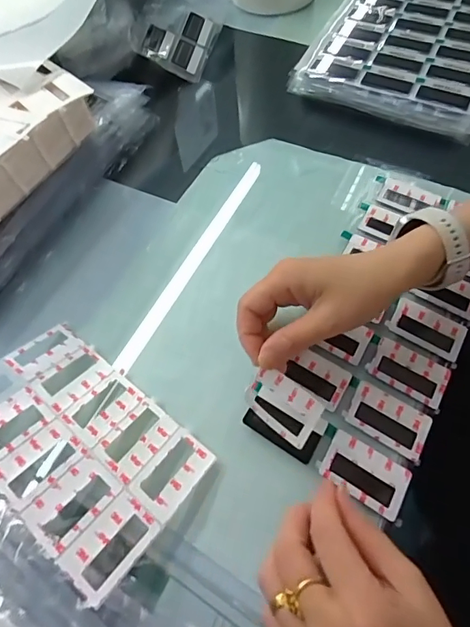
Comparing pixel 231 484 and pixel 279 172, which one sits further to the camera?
pixel 279 172

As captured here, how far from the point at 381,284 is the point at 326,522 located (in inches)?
5.74

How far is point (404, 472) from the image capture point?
1.068ft

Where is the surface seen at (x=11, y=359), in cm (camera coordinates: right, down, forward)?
(-17.5, 3.3, 35.7)

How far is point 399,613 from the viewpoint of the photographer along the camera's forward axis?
0.821 ft

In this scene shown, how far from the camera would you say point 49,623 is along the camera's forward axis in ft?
0.888

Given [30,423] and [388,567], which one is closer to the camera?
[388,567]

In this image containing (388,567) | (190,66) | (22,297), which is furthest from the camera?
(190,66)

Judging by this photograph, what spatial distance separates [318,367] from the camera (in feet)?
1.177

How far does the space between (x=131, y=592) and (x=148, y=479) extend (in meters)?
0.061

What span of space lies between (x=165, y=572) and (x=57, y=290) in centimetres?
25.9

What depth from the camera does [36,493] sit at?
0.304 metres

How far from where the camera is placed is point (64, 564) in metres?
0.285

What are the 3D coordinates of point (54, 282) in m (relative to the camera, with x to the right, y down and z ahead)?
(-0.178, -0.033, 0.437)

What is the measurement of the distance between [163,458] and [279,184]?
27.8 cm

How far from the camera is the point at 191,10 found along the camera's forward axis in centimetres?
55.5

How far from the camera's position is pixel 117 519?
1.008 feet

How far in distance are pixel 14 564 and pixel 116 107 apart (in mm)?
400

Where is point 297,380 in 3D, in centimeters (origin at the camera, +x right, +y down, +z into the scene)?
(4.8, 4.8, 35.4)

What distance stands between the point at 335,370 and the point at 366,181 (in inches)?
8.01

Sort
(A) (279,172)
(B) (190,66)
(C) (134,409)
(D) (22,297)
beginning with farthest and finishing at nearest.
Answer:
1. (B) (190,66)
2. (A) (279,172)
3. (D) (22,297)
4. (C) (134,409)

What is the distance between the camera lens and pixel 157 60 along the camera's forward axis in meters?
0.507

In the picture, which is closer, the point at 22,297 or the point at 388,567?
the point at 388,567
